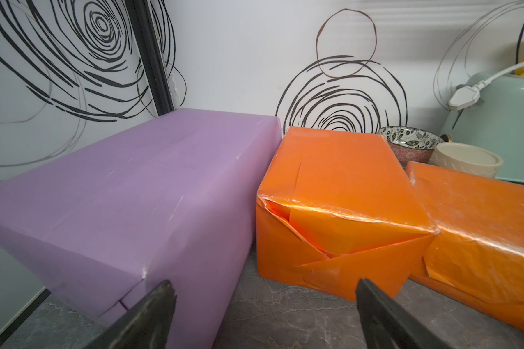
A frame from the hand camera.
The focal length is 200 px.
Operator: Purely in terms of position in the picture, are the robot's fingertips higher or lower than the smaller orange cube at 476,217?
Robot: Lower
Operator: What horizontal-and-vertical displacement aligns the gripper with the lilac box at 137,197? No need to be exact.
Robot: Left 86 mm and up 17 mm
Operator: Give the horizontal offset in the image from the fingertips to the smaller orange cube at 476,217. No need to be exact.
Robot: Right 207 mm
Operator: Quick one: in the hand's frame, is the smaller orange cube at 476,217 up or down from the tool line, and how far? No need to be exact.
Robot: Down 31 mm
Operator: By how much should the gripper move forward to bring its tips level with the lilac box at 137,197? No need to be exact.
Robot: 50 mm
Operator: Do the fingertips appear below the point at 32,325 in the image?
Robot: No
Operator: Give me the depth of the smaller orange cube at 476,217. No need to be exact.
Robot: 189 mm
